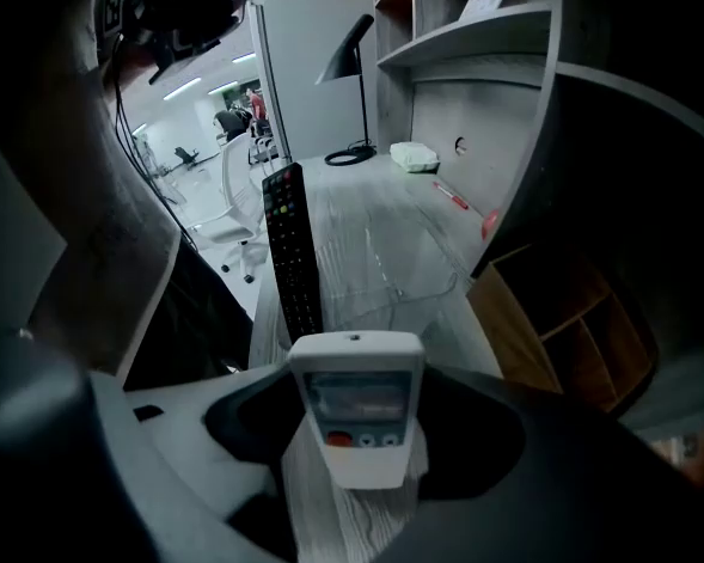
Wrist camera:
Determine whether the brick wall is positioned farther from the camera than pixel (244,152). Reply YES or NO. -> I can't tell, because I don't see any brick wall.
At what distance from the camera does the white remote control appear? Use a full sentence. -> From the viewpoint of this photo, the white remote control is 3.3 in away.
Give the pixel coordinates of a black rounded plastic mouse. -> I can't tell, because I don't see any black rounded plastic mouse.
